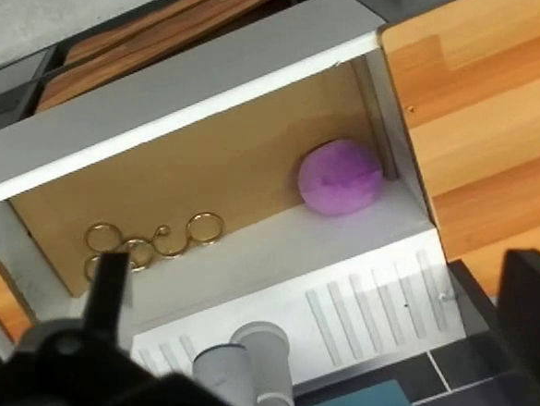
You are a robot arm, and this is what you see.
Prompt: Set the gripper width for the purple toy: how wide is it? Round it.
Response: Approximately 3 inches.

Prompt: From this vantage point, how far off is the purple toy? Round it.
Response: Approximately 23 inches.

